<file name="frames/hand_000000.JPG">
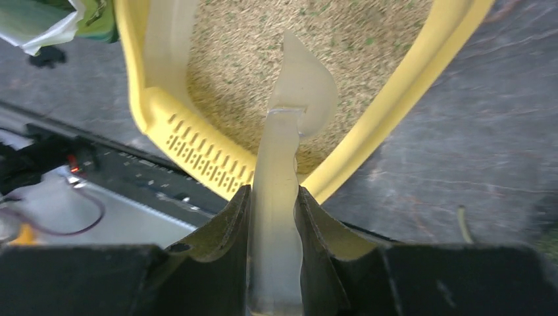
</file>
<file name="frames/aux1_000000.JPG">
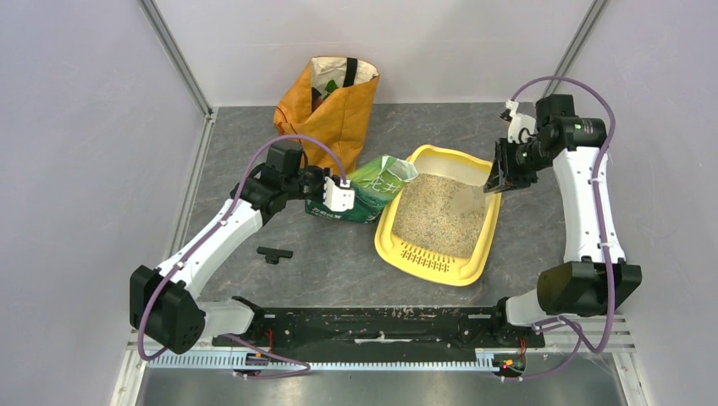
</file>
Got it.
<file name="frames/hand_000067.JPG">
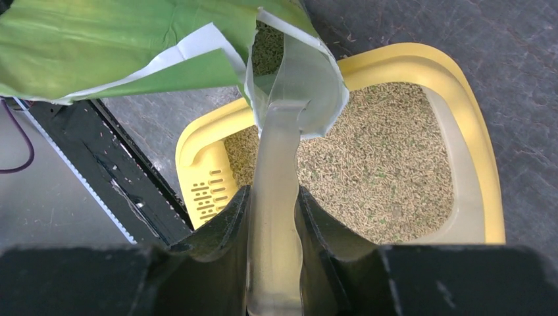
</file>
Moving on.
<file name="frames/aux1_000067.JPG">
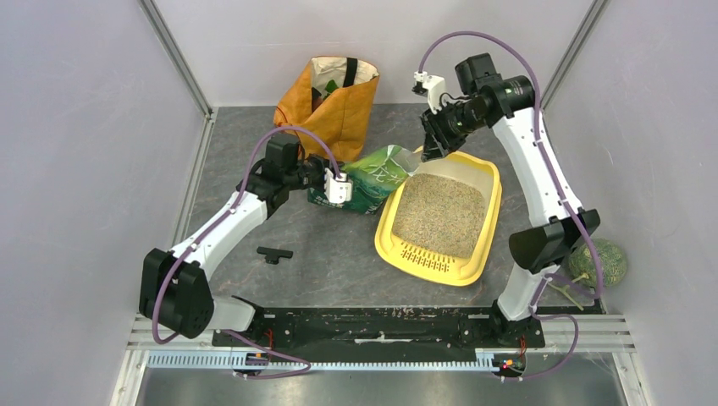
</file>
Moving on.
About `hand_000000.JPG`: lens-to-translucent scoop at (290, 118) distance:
164 millimeters.
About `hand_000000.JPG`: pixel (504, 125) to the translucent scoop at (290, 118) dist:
268 millimeters.
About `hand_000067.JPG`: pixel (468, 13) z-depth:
339 millimeters.
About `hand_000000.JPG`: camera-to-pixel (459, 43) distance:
204 millimeters.
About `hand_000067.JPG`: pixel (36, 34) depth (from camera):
119 millimeters.
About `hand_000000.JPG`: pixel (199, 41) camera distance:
369 millimeters.
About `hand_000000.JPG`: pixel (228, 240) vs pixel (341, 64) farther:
Pixel (341, 64).
